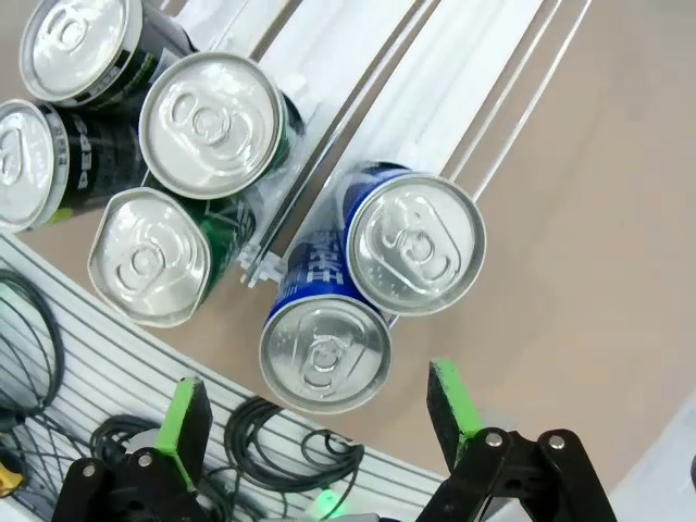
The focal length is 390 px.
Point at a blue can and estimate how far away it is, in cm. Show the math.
Pixel: (324, 353)
Endpoints: (260, 358), (367, 302)
Span in the image = √((367 - 260)² + (358 - 302)²) = 121 px
Real span ≈ 4.5 cm
Distance = focal length · real span / span in the image = 390 · 4.5 / 121 = 14.5 cm
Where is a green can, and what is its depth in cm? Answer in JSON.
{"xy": [163, 249], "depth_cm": 12.8}
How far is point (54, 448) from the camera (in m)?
0.460
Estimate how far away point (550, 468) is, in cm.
8.0
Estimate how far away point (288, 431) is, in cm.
48.1
